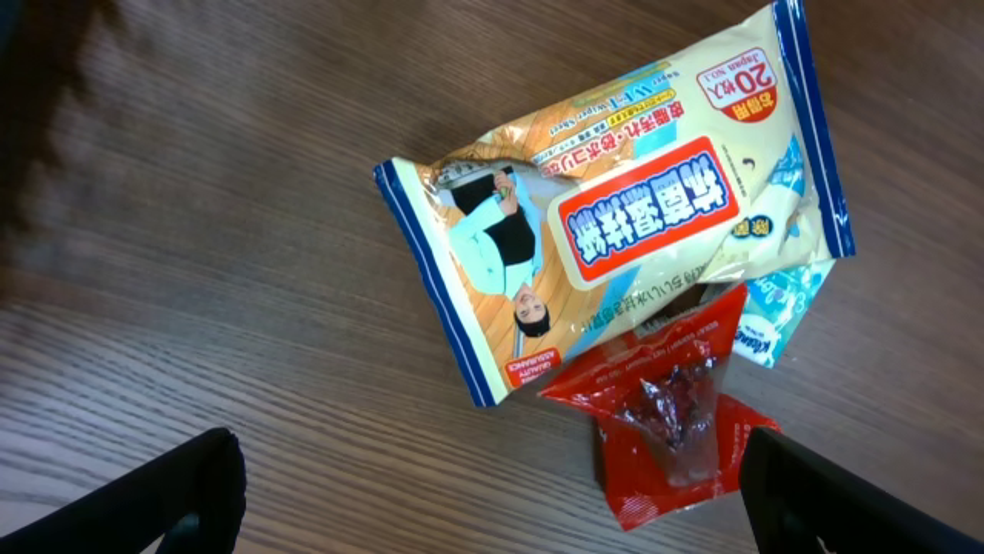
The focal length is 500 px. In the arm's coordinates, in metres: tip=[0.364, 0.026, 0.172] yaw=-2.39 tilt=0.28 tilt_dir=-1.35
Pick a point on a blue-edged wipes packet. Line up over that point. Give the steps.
Blue-edged wipes packet: pixel (617, 245)
Going straight down, the gripper lands at: (445, 283)
Gap right in the image ≈ 0.086 m
Gap up in the image ≈ 0.017 m
Image right, in the arm's axes = (cos(yaw), sin(yaw)) = (cos(-2.39), sin(-2.39)) = (-0.731, -0.683)
Image up, in the arm's axes = (-sin(yaw), cos(yaw)) = (0.683, -0.731)
Move = gap right × image right + gap up × image up = 0.086 × (-0.731, -0.683) + 0.017 × (0.683, -0.731) = (-0.051, -0.071) m
Goal = tip + move = (0.364, 0.026) + (-0.051, -0.071) = (0.313, -0.045) m
Length of the move = √((-0.051)² + (-0.071)²) = 0.087 m
Lined up before moving (within 0.02 m)? 0.087 ≥ 0.02, so no
